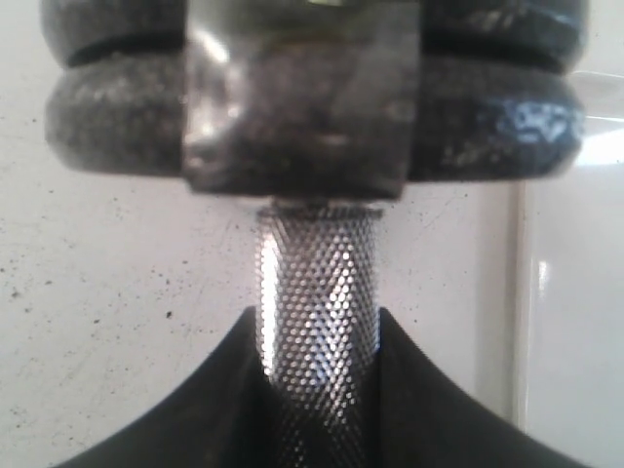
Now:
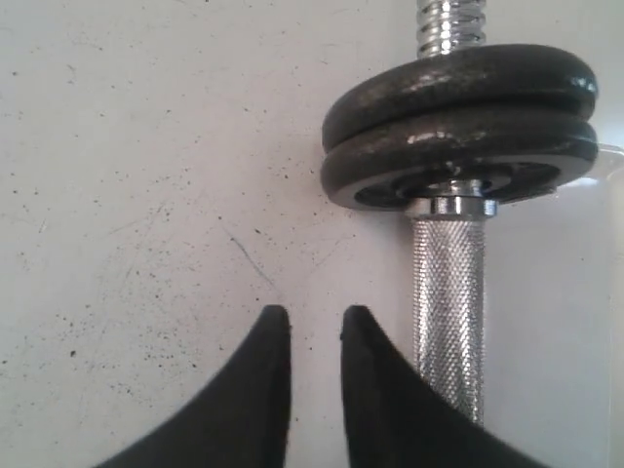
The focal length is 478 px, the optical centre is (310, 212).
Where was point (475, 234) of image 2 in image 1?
moved
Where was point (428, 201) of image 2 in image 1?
moved
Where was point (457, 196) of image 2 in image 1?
moved
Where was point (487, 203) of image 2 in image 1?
moved
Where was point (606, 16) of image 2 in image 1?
out of view
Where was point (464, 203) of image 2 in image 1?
moved
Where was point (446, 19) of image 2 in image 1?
out of view
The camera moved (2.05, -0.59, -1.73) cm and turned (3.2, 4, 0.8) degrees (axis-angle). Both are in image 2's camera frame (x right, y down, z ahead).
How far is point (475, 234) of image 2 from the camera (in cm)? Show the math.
Match in image 1: it moved, so can't triangulate
Depth ≈ 17.3 cm
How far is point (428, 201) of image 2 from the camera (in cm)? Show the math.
Match in image 1: it moved, so can't triangulate
Depth ≈ 17.0 cm
